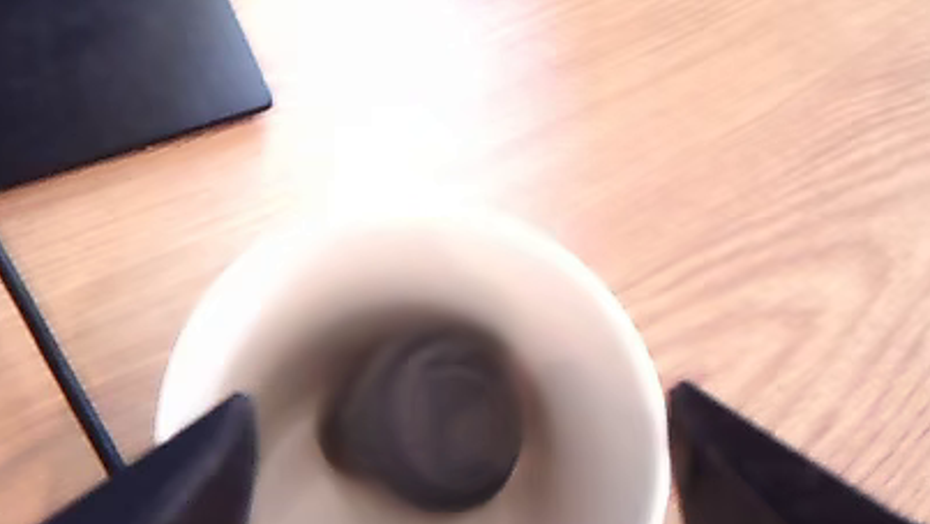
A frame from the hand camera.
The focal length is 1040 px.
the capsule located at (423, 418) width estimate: 4 centimeters
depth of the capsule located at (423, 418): 21 centimeters
